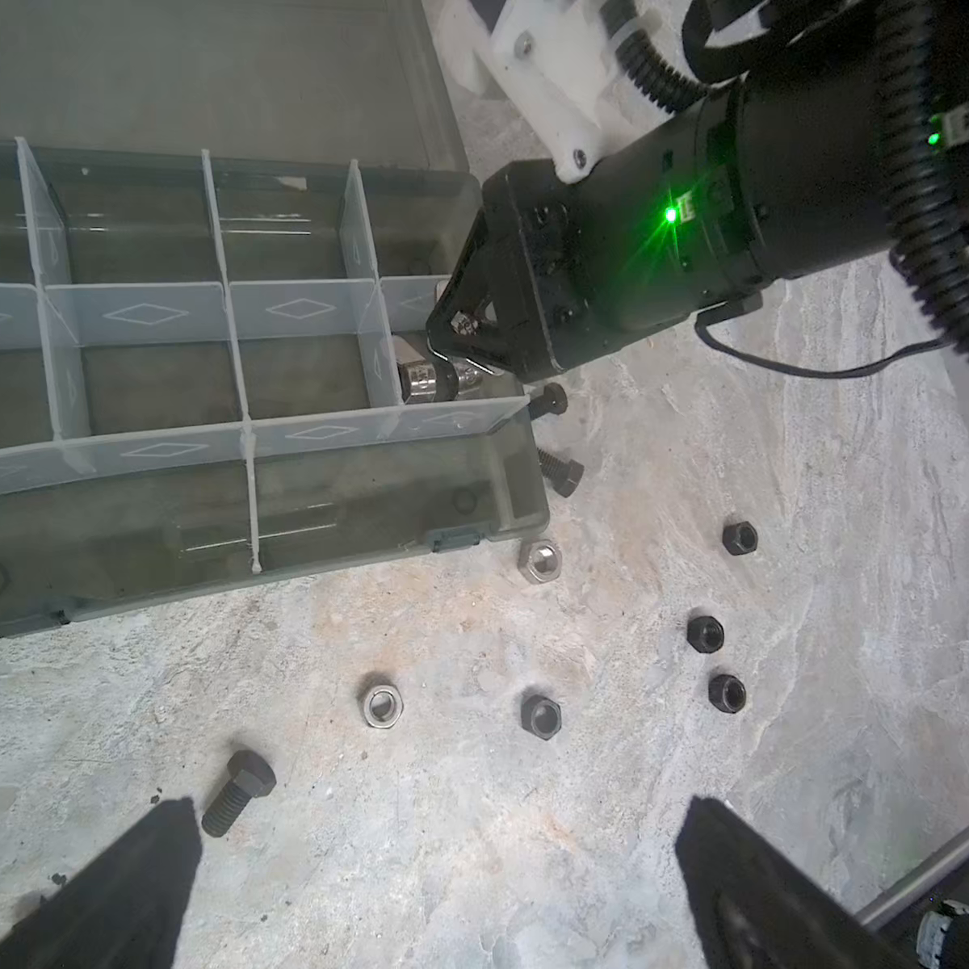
(1) If I want to set a napkin beside the silver nut at <383, 704> on the side facing the black hex nut at <540, 716>, which side of the silver nut at <383, 704> is that in the image, right or left?
Solution: right
(2) After a horizontal mirror of the image, is the silver nut at <383, 704> found to the right or left of the black hex nut at <540, 716>?
Solution: right
(3) Would pushing the black screw at <237, 789> toward the gripper mean moving it rightward in the camera's view?
Solution: yes
(4) With the camera's rightward direction counted as positive, is the sideways correction the gripper needs to line up with the black screw at <237, 789> negative or positive?
Solution: negative
